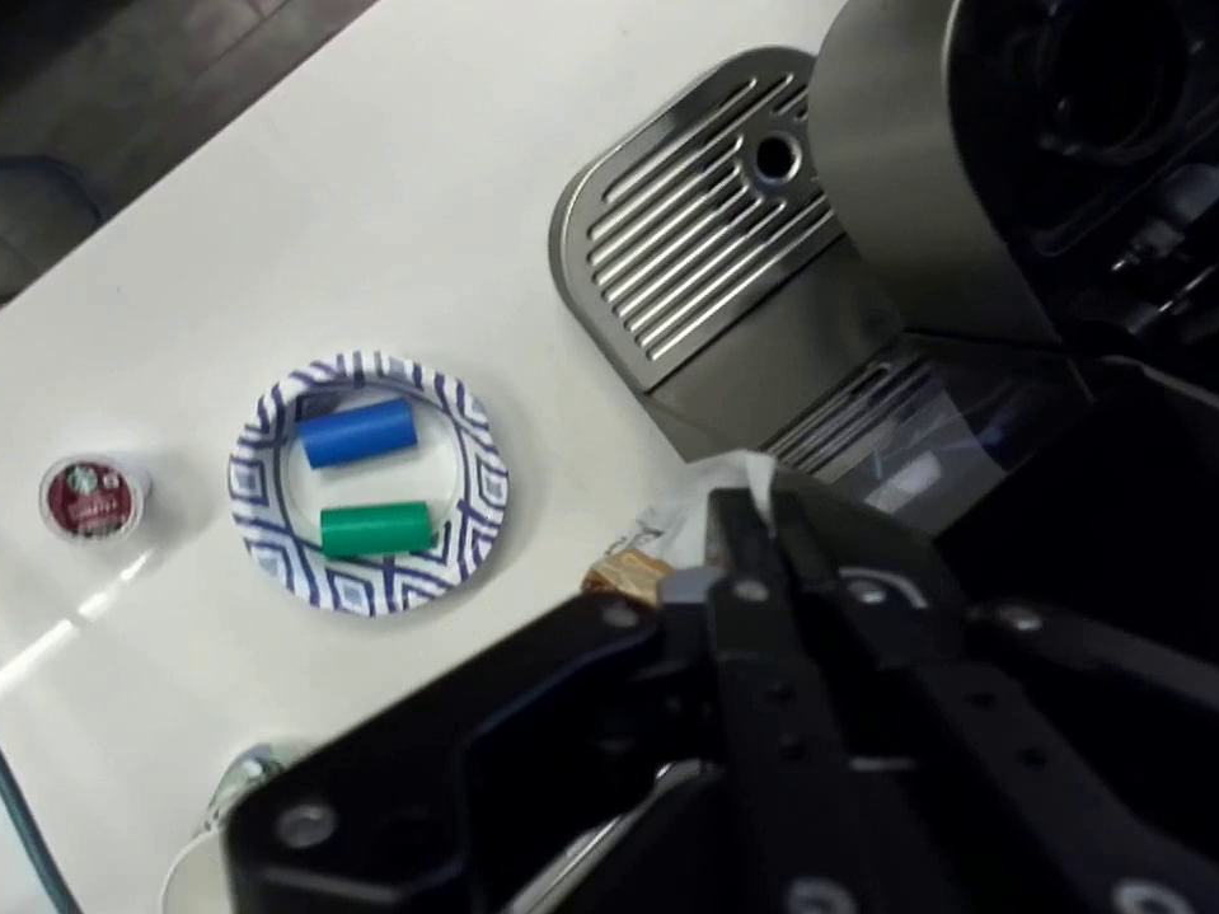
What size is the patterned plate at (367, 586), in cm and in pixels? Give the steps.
True span ≈ 14.6 cm
Opposite edges: (240, 531), (491, 436)
Span in the image = √((491 - 240)² + (531 - 436)²) = 268 px
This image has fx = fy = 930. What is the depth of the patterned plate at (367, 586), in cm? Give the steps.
Depth = focal length · true span / span in the image = 930 · 14.6 / 268 = 50.7 cm
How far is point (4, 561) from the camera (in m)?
0.517
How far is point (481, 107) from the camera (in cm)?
52.3
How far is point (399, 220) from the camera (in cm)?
52.5
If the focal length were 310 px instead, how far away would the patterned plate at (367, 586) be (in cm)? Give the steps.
Depth = focal length · true span / span in the image = 310 · 14.6 / 268 = 16.9 cm
